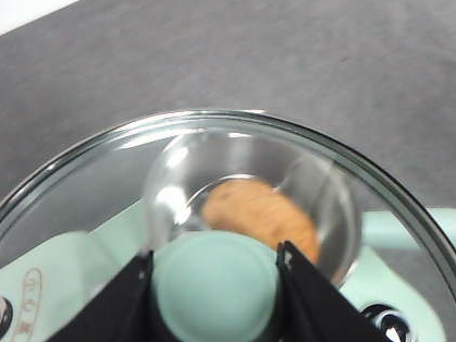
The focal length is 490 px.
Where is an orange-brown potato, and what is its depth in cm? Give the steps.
Location: (261, 219)
Endpoints: (208, 194), (317, 232)
Size in the image = sqrt((317 - 208)^2 + (232 - 194)^2) = 115 px
Real size: about 4.1 cm
Distance from the camera = focal length * real size / size in the image = 490 * 4.1 / 115 = 17.5 cm
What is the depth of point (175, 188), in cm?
17.8
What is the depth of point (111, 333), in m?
0.083
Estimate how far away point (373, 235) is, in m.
0.187
